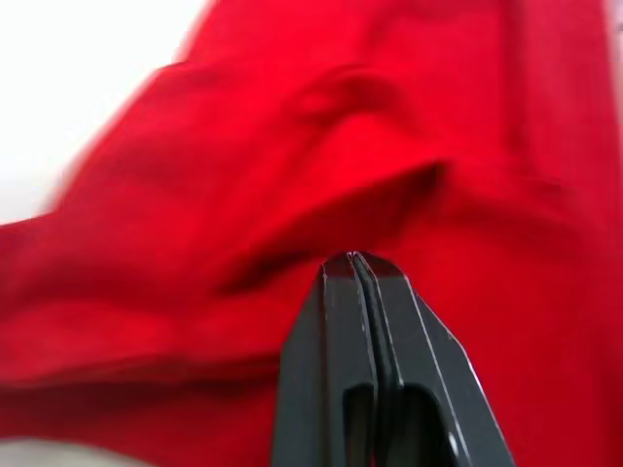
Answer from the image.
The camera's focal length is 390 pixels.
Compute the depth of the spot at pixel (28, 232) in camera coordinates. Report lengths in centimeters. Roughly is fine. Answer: Approximately 10 cm.
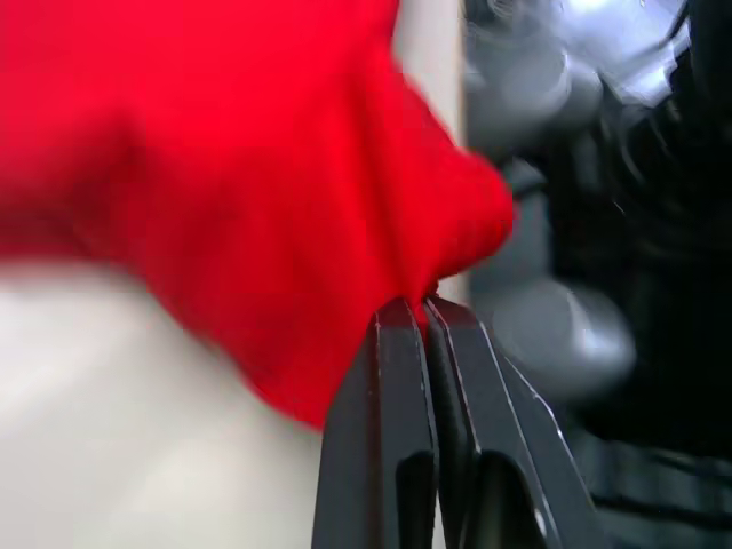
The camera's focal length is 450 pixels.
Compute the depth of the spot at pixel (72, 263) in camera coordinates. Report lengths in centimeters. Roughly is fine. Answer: Approximately 16 cm.
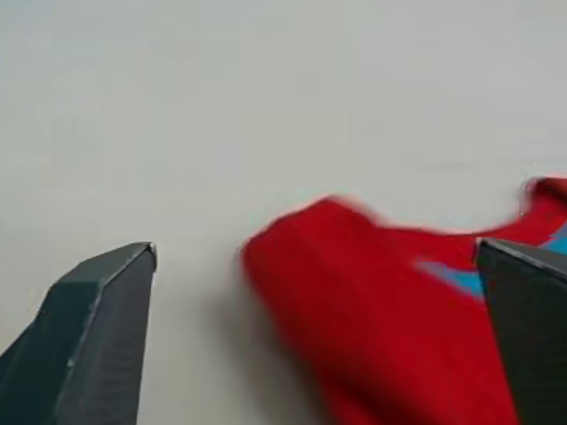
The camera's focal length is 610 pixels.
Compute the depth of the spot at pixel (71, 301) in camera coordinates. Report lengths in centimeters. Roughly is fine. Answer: Approximately 7 cm.
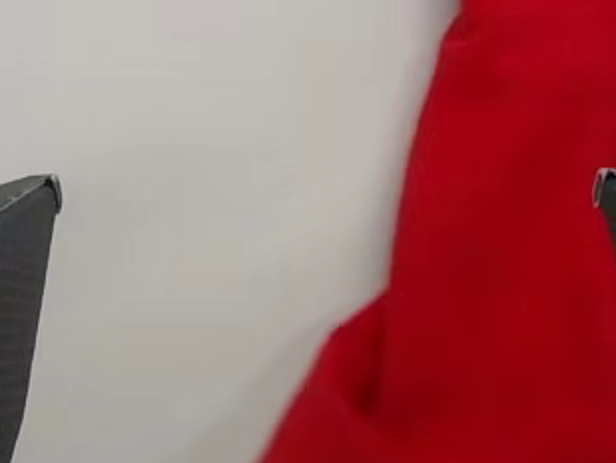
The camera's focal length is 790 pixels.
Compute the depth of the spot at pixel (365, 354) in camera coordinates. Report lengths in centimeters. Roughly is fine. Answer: Approximately 15 cm.
